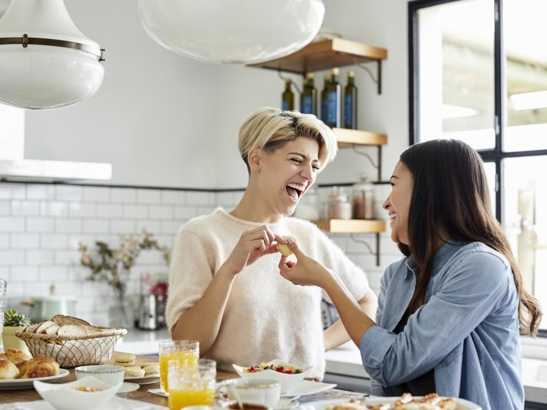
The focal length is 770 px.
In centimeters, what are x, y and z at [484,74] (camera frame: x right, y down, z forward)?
(112, -69, 409)

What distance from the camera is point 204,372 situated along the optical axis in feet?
5.08

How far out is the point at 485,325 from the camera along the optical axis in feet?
6.22

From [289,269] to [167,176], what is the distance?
3151 mm

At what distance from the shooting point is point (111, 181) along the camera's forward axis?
488 cm

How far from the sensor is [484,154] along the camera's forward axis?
4.04 metres

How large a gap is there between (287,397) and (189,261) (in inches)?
27.7

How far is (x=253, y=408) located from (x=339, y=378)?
92.5 inches

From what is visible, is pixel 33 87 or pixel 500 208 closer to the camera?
pixel 33 87

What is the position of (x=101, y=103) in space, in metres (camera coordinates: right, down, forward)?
(-1.07, -0.63, 4.81)

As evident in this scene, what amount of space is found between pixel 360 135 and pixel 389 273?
2.10 m

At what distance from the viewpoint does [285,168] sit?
7.93 ft

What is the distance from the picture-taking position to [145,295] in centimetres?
492

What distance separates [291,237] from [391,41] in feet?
7.92

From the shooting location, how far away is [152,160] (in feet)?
16.7

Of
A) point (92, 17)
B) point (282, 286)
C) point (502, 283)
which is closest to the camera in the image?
point (502, 283)

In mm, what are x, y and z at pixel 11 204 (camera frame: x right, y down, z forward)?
(-1507, -5, 4454)

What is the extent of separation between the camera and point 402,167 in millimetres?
2040

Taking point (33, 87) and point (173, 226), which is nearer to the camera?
point (33, 87)

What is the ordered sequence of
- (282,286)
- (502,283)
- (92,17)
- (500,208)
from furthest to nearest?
(92,17)
(500,208)
(282,286)
(502,283)

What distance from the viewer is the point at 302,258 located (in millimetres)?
2101

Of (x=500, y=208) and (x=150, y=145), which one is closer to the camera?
(x=500, y=208)

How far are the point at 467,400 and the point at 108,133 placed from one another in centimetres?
346
